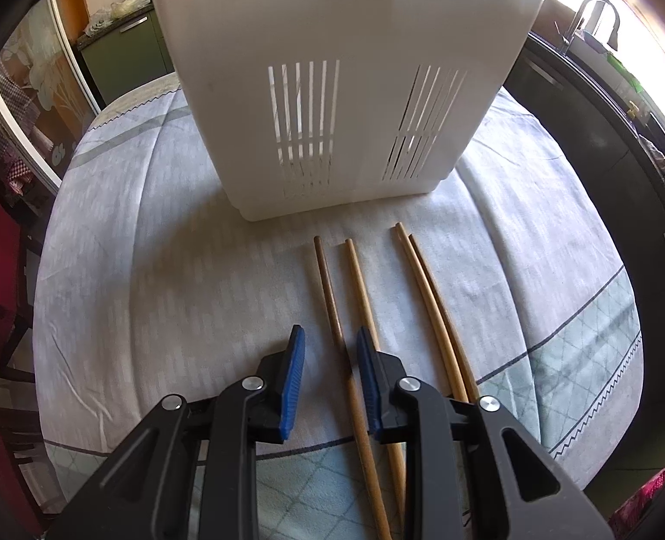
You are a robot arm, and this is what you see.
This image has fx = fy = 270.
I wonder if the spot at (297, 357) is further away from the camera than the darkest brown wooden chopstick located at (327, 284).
No.
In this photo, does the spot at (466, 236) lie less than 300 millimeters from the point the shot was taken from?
Yes.
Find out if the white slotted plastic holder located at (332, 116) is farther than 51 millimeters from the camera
Yes.
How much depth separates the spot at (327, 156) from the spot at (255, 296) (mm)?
23 millimeters.
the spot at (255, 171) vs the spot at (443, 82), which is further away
The spot at (255, 171).
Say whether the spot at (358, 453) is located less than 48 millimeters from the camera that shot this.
No.
